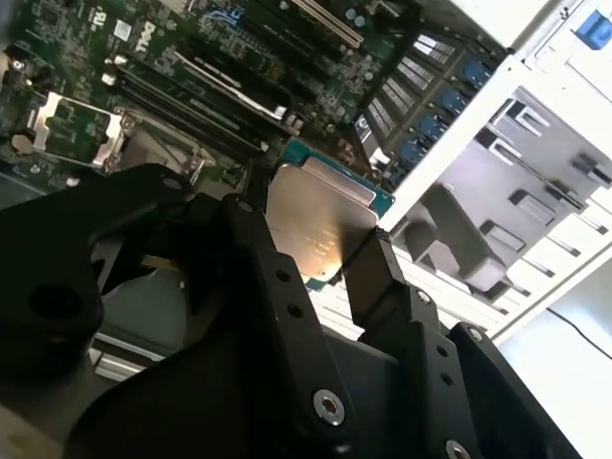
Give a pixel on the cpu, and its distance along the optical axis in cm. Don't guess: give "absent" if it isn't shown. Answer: (319,229), 15 cm
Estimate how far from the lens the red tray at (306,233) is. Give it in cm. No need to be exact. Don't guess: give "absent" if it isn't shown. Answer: absent
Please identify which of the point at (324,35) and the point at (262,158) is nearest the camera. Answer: I'd say the point at (324,35).
